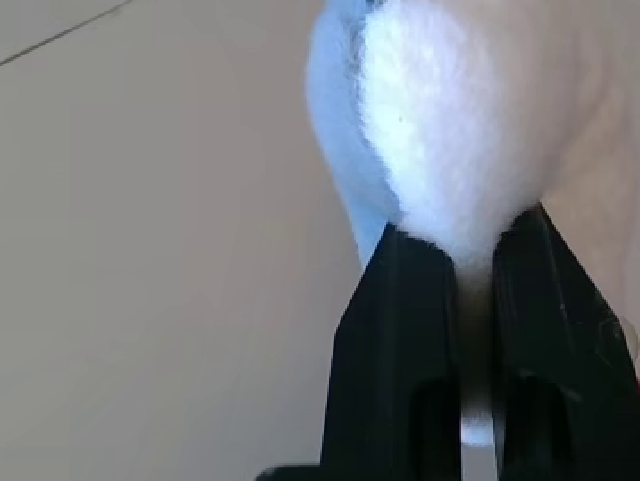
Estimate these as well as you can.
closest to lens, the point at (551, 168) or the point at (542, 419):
The point at (542, 419)
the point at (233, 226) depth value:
25 cm
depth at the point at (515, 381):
8 cm
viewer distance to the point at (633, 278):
22 cm
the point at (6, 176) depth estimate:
28 cm
